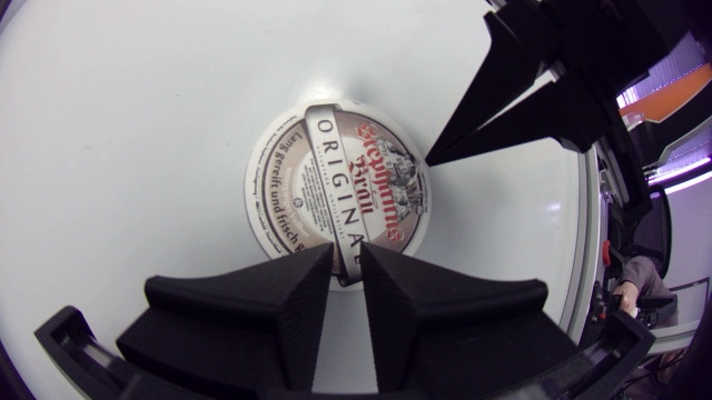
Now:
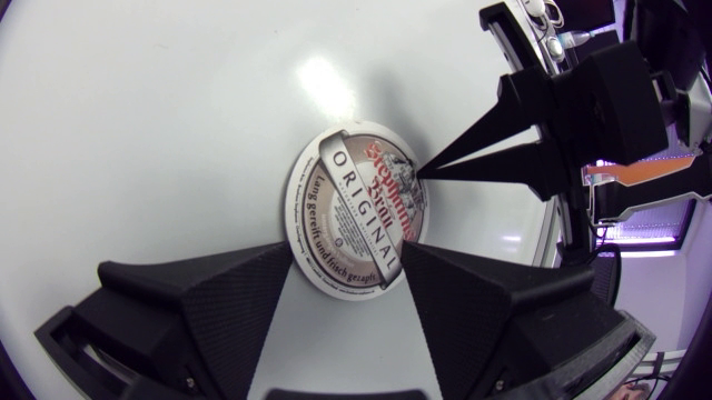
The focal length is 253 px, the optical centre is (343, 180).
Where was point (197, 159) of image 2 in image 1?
[133, 244]
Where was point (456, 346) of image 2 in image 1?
on the gripper
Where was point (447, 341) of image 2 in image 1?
on the gripper
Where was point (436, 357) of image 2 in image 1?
on the gripper
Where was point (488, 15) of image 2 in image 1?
out of view
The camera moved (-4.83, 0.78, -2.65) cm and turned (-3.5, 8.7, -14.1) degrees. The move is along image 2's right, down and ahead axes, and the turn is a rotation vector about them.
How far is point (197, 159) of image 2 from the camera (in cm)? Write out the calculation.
In image 1: (133, 244)
Lens distortion: too large to triangulate
Depth ≈ 9.4 cm
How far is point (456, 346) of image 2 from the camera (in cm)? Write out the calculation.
In image 1: it moves with the camera, so can't triangulate
Depth ≈ 6.4 cm
